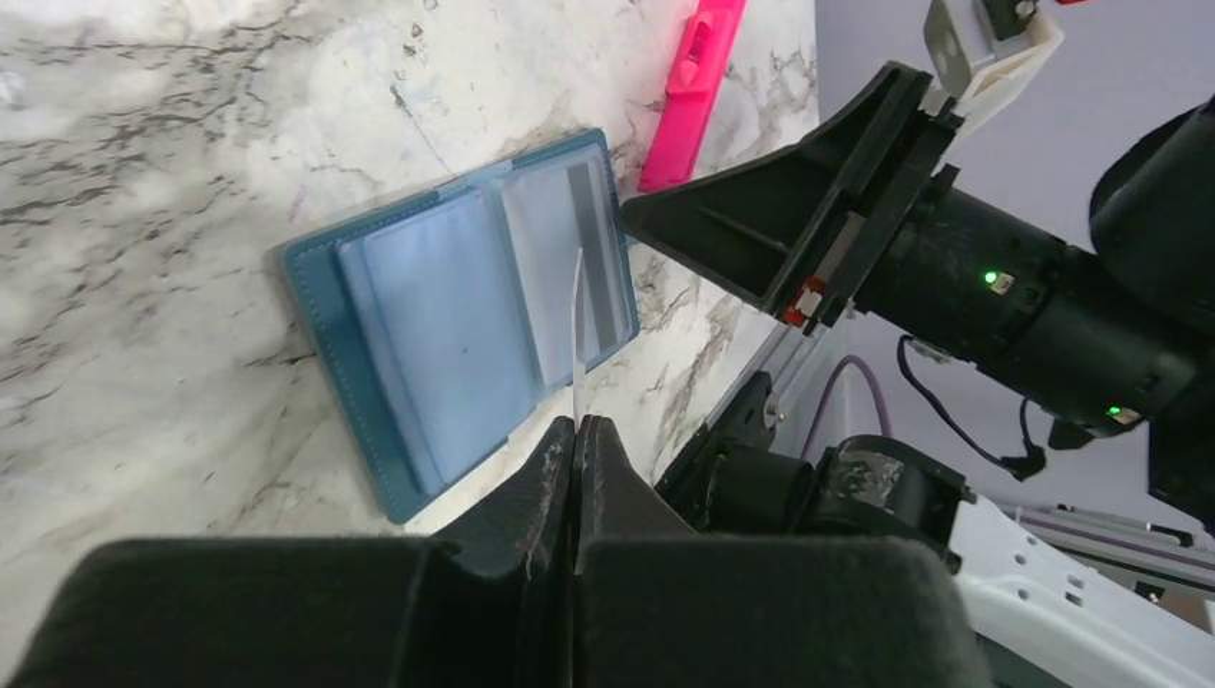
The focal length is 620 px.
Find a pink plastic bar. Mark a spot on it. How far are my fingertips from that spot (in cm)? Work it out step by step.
Where the fingertips would meet: pixel (583, 430), depth ≈ 14.9 cm
Pink plastic bar: pixel (711, 29), depth ≈ 32.0 cm
Ahead = object depth - fingertip depth = 32.0 - 14.9 = 17.1 cm
Right of the fingertips ≈ 5.8 cm
Down from the fingertips ≈ -18.6 cm
Straight-line distance = √(ahead² + right² + down²) = √(17.1² + 5.8² + (-18.6)²) = 25.9 cm
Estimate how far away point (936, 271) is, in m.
0.222
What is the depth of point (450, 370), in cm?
21.7
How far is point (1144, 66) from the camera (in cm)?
41.9
